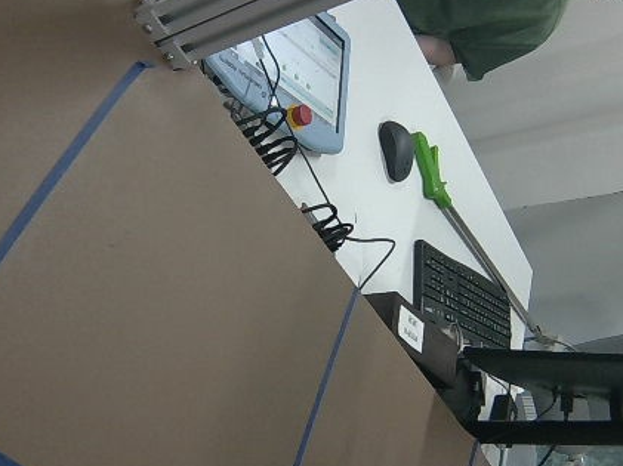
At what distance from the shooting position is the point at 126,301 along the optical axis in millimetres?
574

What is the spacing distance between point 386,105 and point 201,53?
66.0cm

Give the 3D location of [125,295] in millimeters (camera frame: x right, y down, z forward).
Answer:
(-157, 52, 573)

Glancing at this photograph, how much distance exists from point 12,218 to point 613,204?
2.155 metres

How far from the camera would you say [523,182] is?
248.5cm

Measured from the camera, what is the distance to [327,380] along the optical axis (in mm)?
798

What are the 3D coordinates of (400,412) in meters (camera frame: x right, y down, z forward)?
(0.119, 0.241, 0.927)

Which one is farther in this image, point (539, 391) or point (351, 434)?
point (539, 391)

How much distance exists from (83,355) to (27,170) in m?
0.149

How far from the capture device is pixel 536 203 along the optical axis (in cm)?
238.4

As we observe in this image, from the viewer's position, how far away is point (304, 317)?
2.549 ft

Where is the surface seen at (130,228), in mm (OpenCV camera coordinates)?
(-155, -4, 589)

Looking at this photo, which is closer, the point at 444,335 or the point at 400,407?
the point at 400,407

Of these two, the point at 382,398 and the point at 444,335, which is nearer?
the point at 382,398

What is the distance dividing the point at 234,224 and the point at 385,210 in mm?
529

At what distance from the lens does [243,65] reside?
0.867 metres

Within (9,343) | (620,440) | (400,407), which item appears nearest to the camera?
(9,343)

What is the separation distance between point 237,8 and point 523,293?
1.314 m

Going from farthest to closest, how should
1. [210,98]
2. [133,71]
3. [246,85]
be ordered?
[246,85], [210,98], [133,71]

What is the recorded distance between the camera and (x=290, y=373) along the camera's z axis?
74.5 cm

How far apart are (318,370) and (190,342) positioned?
20.8 cm

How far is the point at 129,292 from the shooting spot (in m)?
0.578

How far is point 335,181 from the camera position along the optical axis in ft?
3.509
